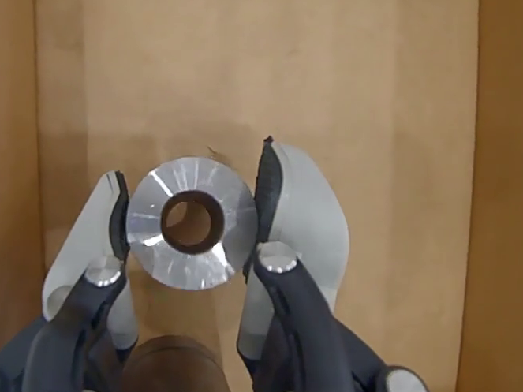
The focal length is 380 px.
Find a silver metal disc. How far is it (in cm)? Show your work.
Pixel: (206, 184)
Opposite edges: (191, 157), (191, 289)
Apparent size = 289 - 157 = 132 px
Actual size ≈ 4.0 cm
Distance = focal length · actual size / apparent size = 380 · 4.0 / 132 = 11.5 cm
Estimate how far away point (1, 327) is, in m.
0.113
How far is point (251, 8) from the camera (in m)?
0.157
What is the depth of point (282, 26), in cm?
15.9
